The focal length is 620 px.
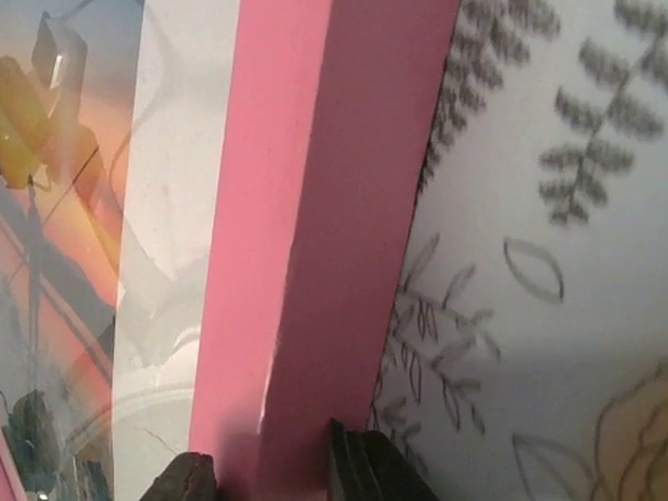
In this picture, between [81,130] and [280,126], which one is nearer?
[280,126]

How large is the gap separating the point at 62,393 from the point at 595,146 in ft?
0.695

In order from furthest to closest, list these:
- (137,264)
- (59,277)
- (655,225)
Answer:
(59,277), (137,264), (655,225)

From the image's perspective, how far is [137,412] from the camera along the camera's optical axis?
0.163 meters

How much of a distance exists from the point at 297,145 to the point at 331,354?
0.030 metres

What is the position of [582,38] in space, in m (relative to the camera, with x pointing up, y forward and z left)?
(0.022, 0.069, -0.026)

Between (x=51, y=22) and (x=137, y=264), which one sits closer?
(x=137, y=264)

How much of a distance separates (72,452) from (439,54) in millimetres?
198

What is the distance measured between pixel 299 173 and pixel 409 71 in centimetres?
1.9

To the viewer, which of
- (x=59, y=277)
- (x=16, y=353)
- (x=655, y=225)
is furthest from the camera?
(x=16, y=353)

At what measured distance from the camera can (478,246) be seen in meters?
0.080

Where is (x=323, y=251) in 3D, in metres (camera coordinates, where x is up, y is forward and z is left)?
(0.000, 0.083, 0.002)

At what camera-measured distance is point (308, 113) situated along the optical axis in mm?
79

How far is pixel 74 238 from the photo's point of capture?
199 mm

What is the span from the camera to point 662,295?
0.064 metres

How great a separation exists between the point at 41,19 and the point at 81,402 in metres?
0.138

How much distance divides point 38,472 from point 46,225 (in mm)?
115

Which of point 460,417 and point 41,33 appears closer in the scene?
point 460,417

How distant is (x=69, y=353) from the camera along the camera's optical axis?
21.1 cm

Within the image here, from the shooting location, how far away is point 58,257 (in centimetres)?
21.5

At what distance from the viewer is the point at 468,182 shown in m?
0.081

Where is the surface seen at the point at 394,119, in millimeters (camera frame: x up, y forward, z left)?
(17, 82, -8)

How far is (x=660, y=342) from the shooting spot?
65mm
